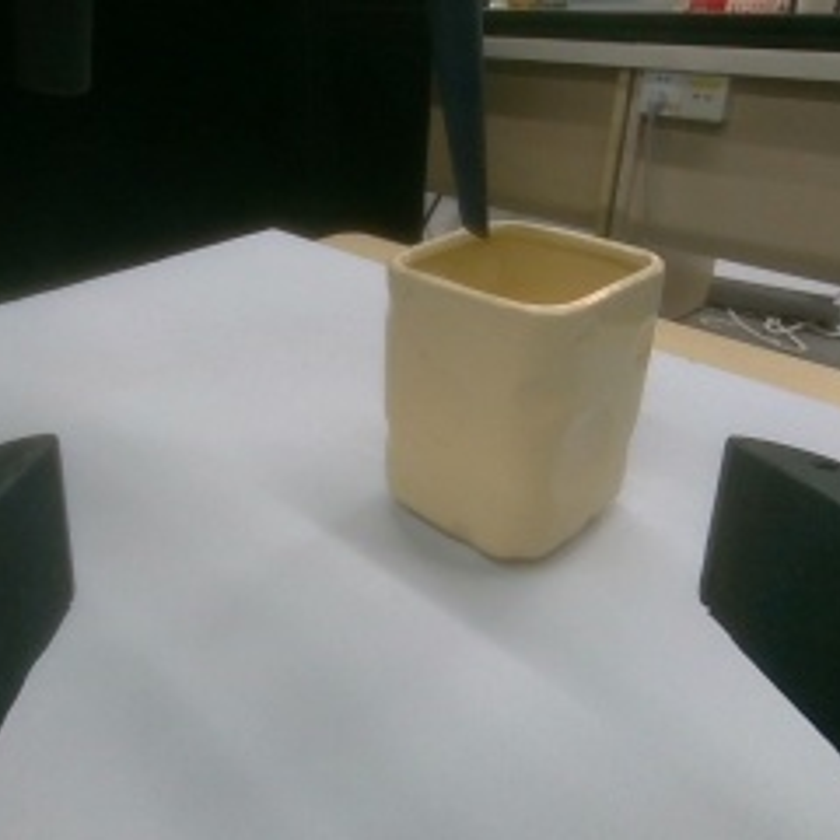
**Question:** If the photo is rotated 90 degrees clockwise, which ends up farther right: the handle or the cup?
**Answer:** The handle

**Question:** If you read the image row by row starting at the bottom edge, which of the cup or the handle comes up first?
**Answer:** The cup

